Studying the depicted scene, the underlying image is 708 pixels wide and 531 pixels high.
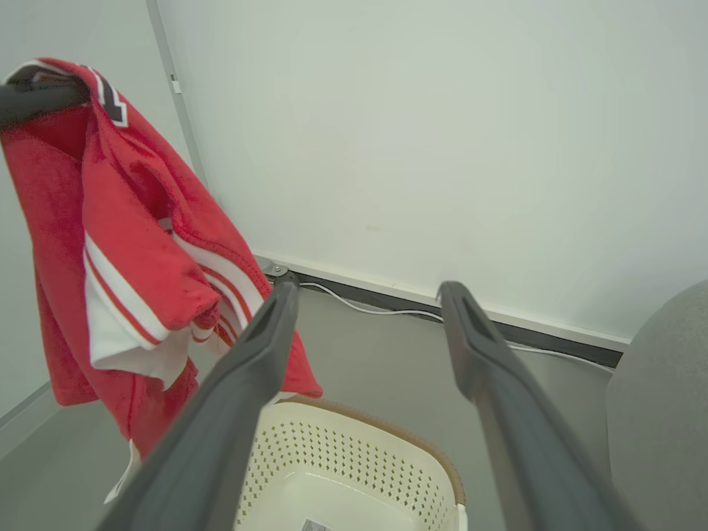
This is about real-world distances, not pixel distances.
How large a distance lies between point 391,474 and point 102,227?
44.3 centimetres

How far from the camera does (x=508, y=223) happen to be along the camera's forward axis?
0.59m

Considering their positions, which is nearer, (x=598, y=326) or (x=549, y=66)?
(x=549, y=66)

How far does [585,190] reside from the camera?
51.2 cm

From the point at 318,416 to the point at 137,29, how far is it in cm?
67.9

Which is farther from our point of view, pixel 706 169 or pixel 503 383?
pixel 706 169

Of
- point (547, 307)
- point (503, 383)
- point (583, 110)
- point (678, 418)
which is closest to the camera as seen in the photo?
point (503, 383)

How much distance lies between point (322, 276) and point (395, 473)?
0.45 metres

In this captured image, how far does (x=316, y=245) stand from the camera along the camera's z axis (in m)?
0.79

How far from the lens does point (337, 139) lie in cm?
63.4

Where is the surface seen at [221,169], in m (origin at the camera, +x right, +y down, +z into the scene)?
(-0.283, -0.206, 0.781)

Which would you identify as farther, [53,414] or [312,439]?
[53,414]

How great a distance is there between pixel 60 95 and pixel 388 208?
21.85 inches

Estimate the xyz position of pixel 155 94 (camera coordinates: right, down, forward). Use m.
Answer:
(-0.359, -0.311, 0.652)

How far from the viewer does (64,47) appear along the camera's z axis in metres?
0.51

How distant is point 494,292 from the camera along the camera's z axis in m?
0.67

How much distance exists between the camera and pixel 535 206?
1.815ft

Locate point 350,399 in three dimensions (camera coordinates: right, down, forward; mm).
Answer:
(-5, 222, 606)

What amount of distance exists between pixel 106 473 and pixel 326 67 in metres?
0.69

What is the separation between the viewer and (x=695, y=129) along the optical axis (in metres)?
0.42

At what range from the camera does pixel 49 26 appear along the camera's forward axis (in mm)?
483

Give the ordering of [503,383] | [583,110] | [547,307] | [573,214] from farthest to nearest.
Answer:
1. [547,307]
2. [573,214]
3. [583,110]
4. [503,383]

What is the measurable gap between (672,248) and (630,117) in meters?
0.20
